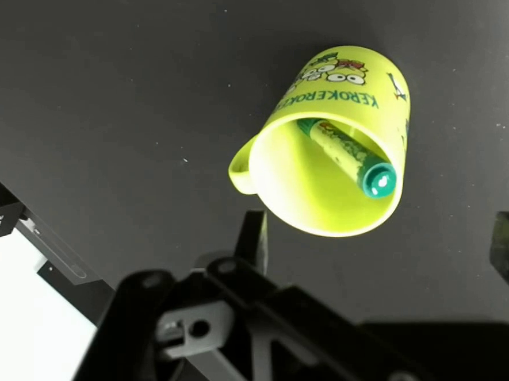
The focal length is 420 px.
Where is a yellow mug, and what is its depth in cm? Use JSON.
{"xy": [348, 89], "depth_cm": 23.1}
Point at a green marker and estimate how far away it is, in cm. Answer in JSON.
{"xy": [371, 172], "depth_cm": 21.2}
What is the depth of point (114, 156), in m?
0.411
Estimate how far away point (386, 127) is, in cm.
22.2
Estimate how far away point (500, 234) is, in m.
0.154
